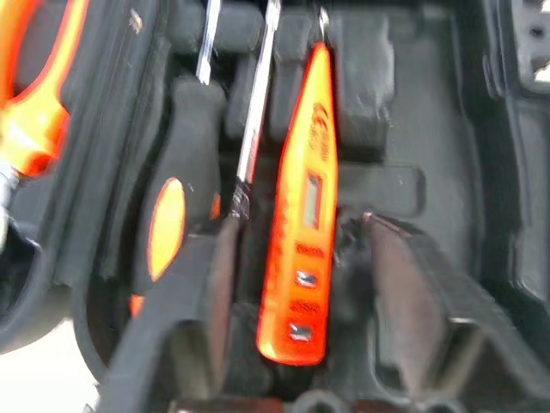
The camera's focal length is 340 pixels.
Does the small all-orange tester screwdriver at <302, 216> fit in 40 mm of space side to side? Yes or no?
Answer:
yes
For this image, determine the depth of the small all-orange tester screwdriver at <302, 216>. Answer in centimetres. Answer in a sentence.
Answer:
The distance from the camera to the small all-orange tester screwdriver at <302, 216> is 10.1 cm.
